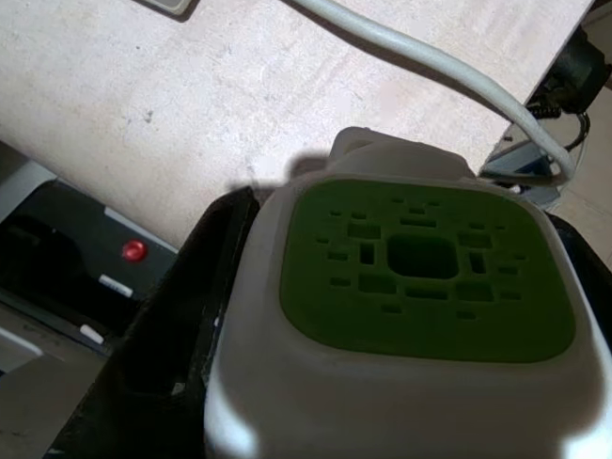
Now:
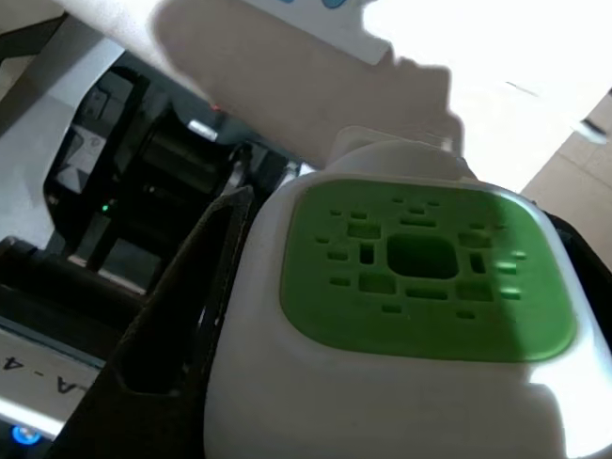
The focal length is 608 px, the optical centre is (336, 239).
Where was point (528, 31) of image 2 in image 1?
out of view
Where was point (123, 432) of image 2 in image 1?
on the gripper
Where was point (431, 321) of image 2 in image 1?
on the gripper
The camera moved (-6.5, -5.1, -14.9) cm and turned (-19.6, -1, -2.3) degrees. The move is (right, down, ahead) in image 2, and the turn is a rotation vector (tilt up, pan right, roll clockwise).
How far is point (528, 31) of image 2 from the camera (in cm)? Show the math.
Same point in image 1: out of view, so can't triangulate
Estimated depth: about 32.1 cm
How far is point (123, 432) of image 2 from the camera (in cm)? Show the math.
Same point in image 1: it moves with the camera, so can't triangulate
Estimated depth: about 7.3 cm
